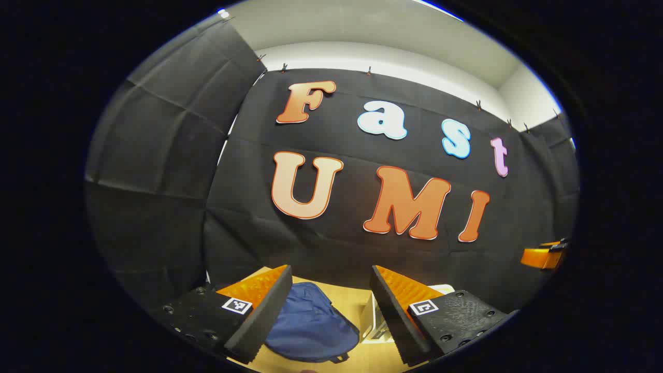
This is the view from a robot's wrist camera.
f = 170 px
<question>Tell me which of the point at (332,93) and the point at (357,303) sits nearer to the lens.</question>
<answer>The point at (357,303).</answer>
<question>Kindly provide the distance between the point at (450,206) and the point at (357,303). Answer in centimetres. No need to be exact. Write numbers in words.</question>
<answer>Sixty-six centimetres.</answer>
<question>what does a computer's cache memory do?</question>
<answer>It keeps frequently used data close to the processor so it can be fetched faster.</answer>
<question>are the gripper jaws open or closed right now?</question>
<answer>open</answer>
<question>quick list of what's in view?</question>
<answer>Two gripper fingers, a dark blue bag, a pale box-like item, a wooden-looking surface, black cloth backdrop with colored letters, and an orange piece at the right.</answer>
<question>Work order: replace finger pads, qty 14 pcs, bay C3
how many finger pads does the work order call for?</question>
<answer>The work order calls for 14 pcs.</answer>
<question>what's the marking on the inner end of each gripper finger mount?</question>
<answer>black and white square tag</answer>
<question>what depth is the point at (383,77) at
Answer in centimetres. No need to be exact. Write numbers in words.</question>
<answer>Seventy-one centimetres.</answer>
